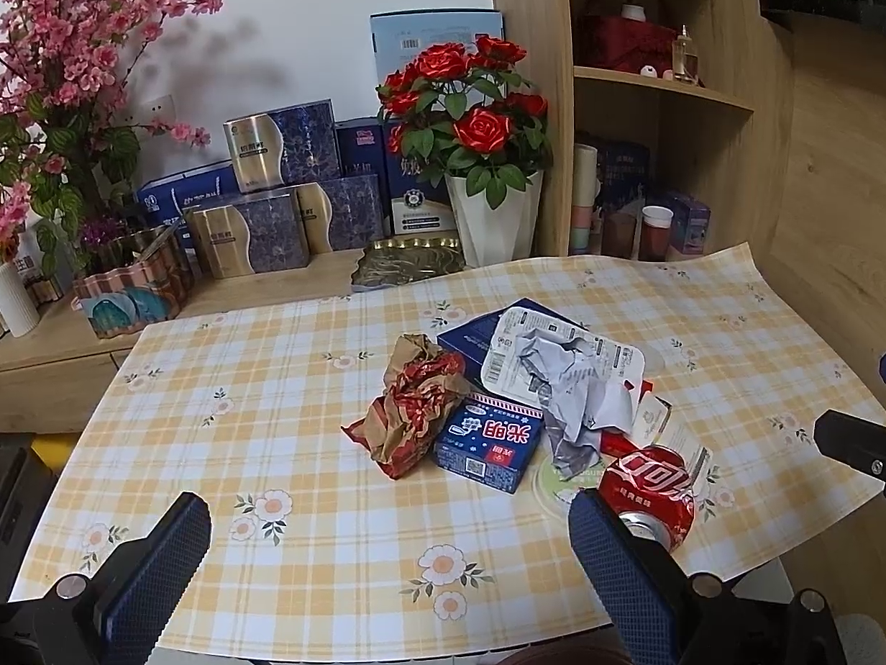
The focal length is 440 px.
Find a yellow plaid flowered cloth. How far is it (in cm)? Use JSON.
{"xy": [330, 561], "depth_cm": 35.9}
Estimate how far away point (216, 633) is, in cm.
30.6
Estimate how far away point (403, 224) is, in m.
0.952
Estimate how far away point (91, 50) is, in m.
0.522
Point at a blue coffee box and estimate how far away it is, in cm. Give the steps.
Location: (490, 438)
Endpoints: (448, 423), (532, 455)
Span in pixels = √((532 - 448)² + (455 - 423)²) = 90 px
Actual span ≈ 8.6 cm
Depth = focal length · actual span / span in pixels = 440 · 8.6 / 90 = 42.0 cm
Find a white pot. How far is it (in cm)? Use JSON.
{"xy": [494, 237], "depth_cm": 72.2}
